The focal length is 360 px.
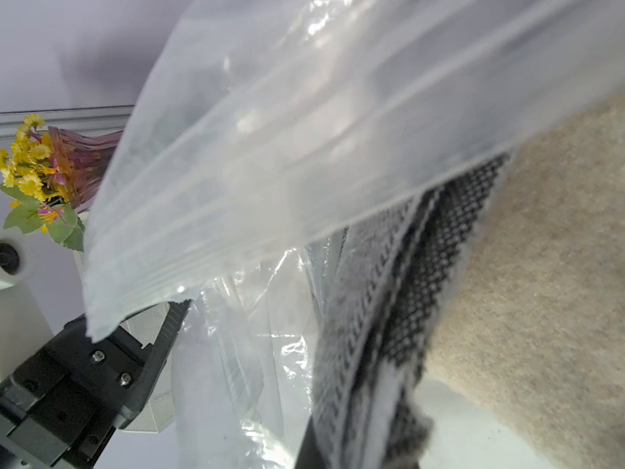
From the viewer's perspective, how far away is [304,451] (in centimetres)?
7.8

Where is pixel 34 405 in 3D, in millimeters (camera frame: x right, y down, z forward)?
(-155, 89, 222)

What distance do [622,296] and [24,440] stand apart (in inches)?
11.30

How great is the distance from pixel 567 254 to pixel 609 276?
0.010 metres

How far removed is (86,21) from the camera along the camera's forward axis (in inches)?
16.85

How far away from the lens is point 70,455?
0.747ft

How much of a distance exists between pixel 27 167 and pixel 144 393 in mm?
316

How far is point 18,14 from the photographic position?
394mm

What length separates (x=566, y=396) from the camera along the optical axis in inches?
3.58

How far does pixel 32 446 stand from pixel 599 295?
11.08 inches

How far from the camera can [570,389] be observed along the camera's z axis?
90 mm

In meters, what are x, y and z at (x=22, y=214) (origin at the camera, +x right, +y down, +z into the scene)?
(-0.329, -0.023, 0.444)

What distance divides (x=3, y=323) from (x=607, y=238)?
30.8 cm

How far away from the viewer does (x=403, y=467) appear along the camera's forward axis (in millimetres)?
66

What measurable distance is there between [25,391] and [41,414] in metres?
0.015

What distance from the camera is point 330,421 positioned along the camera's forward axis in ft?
0.245

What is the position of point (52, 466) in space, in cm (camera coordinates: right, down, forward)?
(-14.6, 12.2, 22.4)

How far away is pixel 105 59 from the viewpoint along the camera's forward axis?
51.0cm
